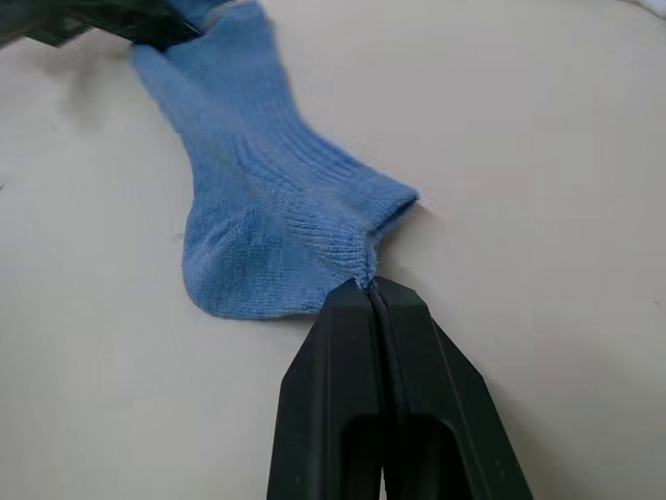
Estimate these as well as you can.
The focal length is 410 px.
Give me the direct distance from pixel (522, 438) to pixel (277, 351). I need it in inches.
~2.6 in
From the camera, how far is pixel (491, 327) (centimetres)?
~11.1 cm
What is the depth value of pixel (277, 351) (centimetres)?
~11.5 cm
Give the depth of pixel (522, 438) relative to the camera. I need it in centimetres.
~9.7 cm
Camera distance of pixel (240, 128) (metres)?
~0.163 m
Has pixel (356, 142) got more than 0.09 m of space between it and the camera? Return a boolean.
True
